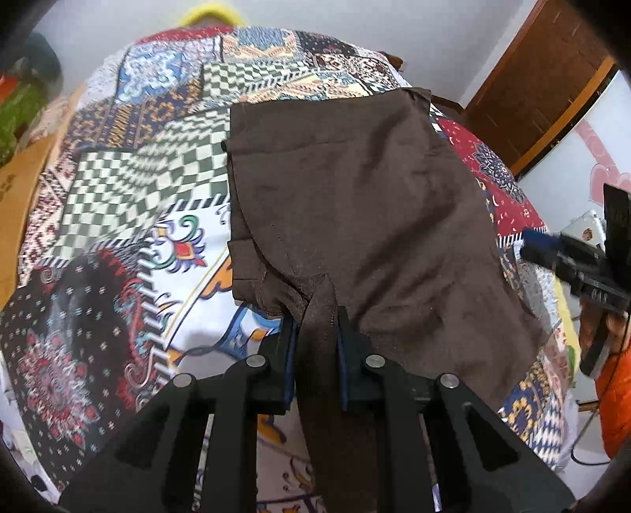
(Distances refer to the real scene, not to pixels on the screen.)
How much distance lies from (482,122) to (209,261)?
7.709 feet

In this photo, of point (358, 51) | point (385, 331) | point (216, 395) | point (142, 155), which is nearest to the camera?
point (216, 395)

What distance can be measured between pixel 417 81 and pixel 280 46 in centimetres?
161.9

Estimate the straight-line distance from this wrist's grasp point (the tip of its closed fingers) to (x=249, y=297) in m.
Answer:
0.041

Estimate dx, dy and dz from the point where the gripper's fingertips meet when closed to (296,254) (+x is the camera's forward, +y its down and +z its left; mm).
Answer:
(11, -34, 12)

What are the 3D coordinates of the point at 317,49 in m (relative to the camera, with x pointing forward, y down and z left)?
(0.407, -0.465, 0.000)

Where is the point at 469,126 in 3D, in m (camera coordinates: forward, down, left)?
(1.666, -1.162, -1.385)

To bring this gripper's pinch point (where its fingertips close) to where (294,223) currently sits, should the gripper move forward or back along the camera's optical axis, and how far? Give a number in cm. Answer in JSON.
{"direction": "forward", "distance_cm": 2.0}

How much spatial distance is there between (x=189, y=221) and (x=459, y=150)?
33.8 cm

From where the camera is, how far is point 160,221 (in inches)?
5.87

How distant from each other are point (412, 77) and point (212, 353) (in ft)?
6.657

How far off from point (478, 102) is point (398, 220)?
2.332 m

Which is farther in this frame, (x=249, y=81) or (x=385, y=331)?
(x=249, y=81)

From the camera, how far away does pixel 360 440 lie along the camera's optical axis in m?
0.089

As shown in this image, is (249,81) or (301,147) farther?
(249,81)

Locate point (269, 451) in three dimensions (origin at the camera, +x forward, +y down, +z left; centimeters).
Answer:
(9.1, 10.0, 2.4)

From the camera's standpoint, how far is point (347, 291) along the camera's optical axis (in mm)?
130

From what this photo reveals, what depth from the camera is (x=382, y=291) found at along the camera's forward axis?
132mm

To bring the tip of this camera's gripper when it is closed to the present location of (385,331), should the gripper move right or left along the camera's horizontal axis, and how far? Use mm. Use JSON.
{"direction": "right", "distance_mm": 35}

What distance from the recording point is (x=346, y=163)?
17.6 centimetres

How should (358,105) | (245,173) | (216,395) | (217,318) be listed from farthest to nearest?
(358,105) → (245,173) → (217,318) → (216,395)

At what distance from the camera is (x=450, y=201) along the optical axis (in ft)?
0.569

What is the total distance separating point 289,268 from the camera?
0.136 metres

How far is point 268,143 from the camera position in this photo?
179mm

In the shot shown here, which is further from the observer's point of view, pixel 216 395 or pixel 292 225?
pixel 292 225

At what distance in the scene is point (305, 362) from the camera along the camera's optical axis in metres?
0.103

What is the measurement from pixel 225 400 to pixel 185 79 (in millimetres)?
447
